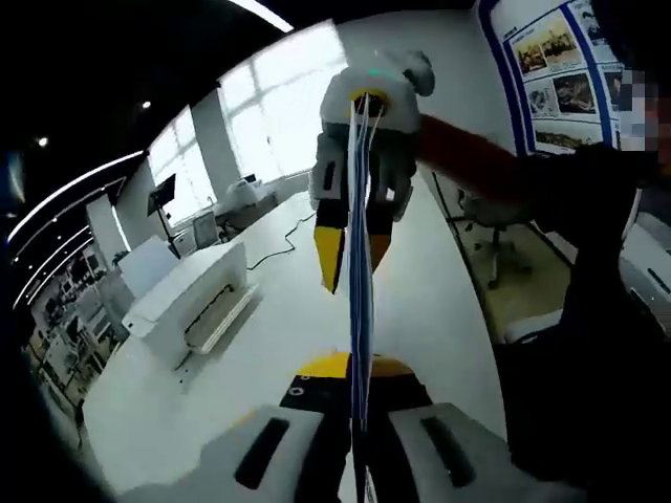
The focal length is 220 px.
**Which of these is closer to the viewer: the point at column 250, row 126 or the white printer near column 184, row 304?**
The white printer near column 184, row 304

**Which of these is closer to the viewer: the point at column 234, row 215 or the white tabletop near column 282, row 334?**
The white tabletop near column 282, row 334

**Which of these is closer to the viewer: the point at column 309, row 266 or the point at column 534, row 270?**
The point at column 309, row 266

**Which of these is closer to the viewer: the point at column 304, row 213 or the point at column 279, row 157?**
The point at column 304, row 213

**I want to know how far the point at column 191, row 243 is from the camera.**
Roughly 256 centimetres

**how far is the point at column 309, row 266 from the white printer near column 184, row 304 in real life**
Roughly 38 centimetres

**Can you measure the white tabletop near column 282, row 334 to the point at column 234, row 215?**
Roughly 242 centimetres

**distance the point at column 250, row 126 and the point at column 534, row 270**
Roughly 337 centimetres

